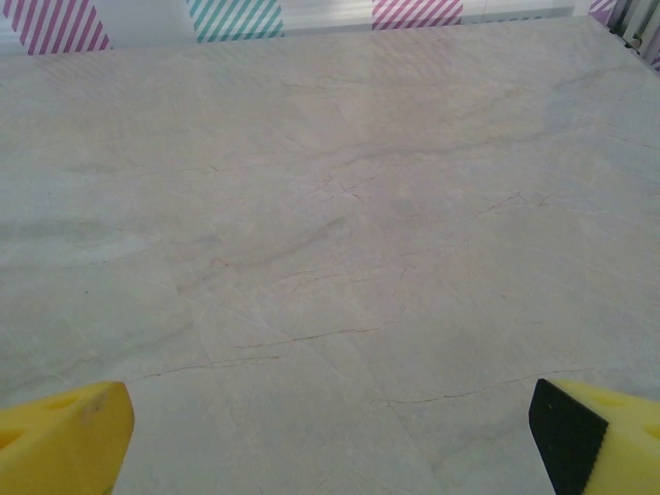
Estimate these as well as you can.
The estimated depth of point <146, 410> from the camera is 16.4 centimetres.
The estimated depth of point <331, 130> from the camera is 28.1 centimetres.
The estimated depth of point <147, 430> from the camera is 15.9 centimetres.
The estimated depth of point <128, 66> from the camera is 36.6 centimetres.
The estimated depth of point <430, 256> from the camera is 20.6 centimetres.
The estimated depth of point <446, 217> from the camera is 22.3 centimetres.
